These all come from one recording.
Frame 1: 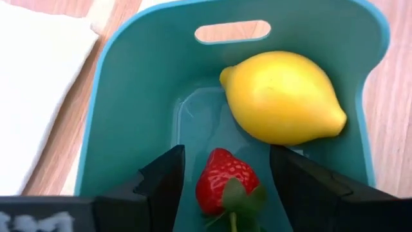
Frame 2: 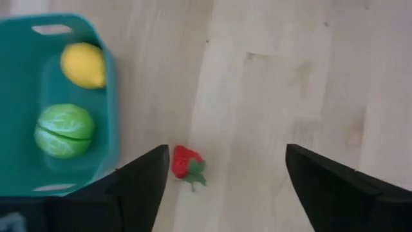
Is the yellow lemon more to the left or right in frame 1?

right

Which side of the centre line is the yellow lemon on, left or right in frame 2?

left

